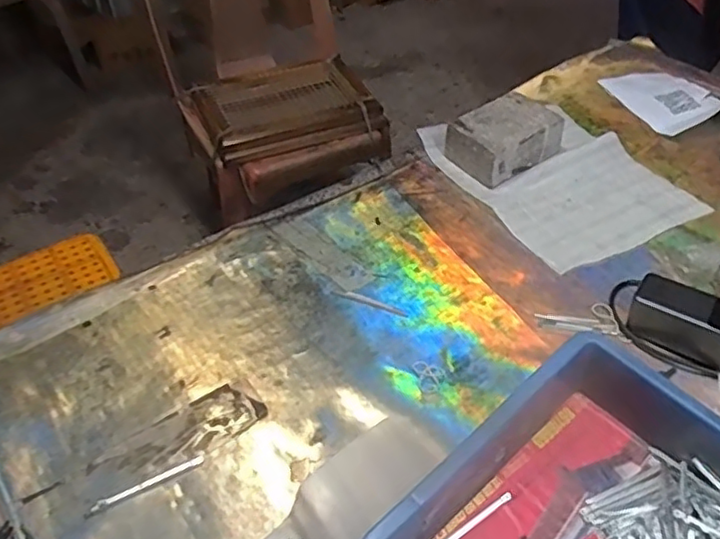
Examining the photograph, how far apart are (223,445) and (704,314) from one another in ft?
1.574

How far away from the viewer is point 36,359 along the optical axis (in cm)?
64.1

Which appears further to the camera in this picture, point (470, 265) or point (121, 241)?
point (121, 241)

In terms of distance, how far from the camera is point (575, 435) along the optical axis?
0.566 metres

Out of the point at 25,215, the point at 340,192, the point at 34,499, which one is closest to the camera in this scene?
the point at 34,499

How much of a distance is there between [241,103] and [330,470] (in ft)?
3.112

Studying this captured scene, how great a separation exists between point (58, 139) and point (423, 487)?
59.81 inches

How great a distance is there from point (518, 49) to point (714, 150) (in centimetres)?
170.5

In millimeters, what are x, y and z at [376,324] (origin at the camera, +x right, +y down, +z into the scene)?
(19, 57, 663)

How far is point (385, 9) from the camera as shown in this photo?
230.6 cm

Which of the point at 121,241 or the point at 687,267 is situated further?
the point at 121,241

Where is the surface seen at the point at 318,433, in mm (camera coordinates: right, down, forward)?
(-36, 148, 581)

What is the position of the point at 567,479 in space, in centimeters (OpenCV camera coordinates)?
(18.1, 18.1, 53.8)

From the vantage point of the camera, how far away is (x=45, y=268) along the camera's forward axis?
3.630ft

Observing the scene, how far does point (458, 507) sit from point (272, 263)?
0.342 m

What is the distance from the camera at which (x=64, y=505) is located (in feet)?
1.775

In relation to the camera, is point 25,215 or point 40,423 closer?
point 40,423

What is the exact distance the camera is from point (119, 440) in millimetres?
580

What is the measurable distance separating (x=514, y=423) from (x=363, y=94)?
0.853 m

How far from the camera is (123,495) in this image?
0.547 m

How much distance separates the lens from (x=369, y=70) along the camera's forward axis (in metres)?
2.027

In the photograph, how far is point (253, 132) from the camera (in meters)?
1.136

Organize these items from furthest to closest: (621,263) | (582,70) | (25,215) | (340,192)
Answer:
(25,215) → (582,70) → (340,192) → (621,263)
